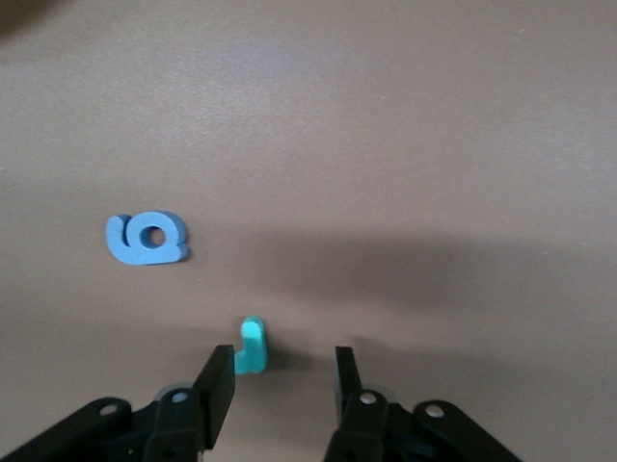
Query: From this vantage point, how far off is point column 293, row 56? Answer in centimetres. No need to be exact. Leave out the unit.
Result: 16
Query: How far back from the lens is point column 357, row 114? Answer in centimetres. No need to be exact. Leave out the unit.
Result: 17
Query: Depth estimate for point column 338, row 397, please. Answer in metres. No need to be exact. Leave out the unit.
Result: 0.13
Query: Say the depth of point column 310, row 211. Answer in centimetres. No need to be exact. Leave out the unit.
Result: 17
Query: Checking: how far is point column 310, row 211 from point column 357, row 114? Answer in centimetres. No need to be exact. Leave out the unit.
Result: 5
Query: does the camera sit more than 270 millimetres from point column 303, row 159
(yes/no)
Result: no
